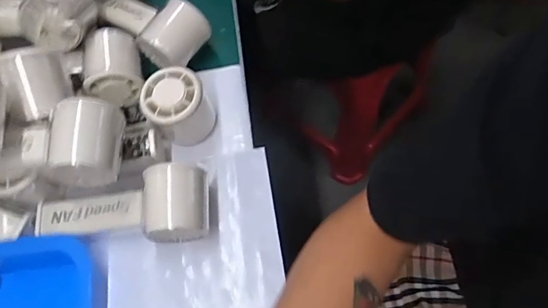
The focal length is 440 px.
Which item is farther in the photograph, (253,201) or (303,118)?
(303,118)

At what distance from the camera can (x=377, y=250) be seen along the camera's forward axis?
32.1cm

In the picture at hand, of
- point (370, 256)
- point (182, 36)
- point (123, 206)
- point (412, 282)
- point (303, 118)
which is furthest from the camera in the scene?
point (303, 118)

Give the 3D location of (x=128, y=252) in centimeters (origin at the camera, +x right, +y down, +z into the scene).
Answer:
(-12.8, 8.7, 38.4)

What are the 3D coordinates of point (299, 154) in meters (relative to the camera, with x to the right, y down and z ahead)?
(0.068, 0.002, 1.158)

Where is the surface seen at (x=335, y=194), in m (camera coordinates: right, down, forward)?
(0.166, 0.111, 1.181)

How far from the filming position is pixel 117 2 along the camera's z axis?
467 mm

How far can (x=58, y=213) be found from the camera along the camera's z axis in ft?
1.266

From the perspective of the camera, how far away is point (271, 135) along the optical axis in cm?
113.7

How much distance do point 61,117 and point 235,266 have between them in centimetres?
19.0

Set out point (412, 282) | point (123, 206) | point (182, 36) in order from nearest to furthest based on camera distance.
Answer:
1. point (123, 206)
2. point (182, 36)
3. point (412, 282)

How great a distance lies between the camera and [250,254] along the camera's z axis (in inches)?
15.40

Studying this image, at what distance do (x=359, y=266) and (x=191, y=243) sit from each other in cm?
15.6

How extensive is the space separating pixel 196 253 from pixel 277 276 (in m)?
0.074

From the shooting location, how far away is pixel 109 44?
1.411ft

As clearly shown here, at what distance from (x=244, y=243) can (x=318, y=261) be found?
0.094 m

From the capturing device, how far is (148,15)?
45.6cm

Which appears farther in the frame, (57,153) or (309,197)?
(309,197)

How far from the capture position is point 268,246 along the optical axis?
394 millimetres

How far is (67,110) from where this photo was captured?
13.39 inches

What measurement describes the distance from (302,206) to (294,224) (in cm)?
5.2

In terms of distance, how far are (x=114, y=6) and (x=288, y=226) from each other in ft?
2.670

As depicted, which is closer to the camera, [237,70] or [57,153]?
[57,153]
